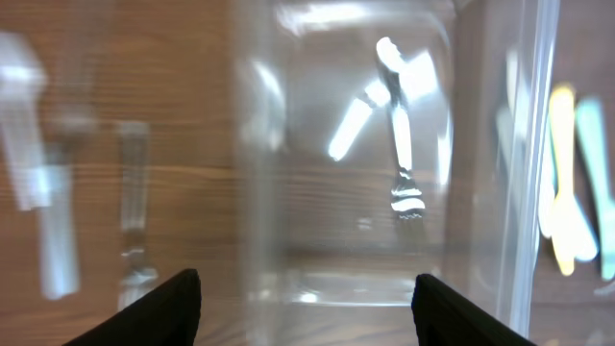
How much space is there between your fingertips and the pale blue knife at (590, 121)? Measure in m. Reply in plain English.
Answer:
The Euclidean distance from the gripper fingertips to the pale blue knife at (590, 121) is 0.338 meters.
